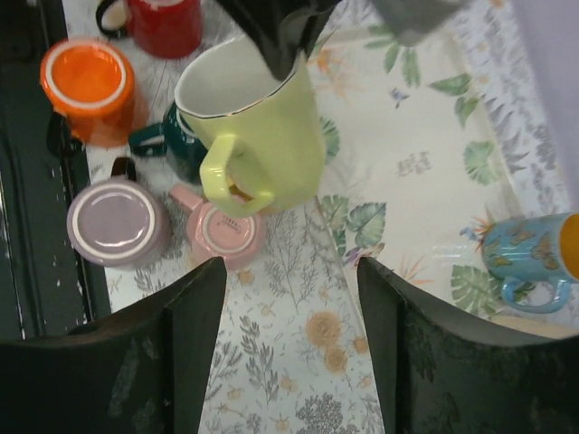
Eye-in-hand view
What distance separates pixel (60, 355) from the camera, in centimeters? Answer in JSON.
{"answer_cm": 4.7}
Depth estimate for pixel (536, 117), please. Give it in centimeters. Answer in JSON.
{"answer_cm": 58.8}
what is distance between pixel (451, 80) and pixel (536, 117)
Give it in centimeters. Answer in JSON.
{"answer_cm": 17.3}
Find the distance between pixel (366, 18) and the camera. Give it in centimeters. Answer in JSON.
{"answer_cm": 53.2}
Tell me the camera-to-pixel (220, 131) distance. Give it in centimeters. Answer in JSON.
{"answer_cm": 20.2}
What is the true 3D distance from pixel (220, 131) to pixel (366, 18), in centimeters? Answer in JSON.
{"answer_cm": 44.5}
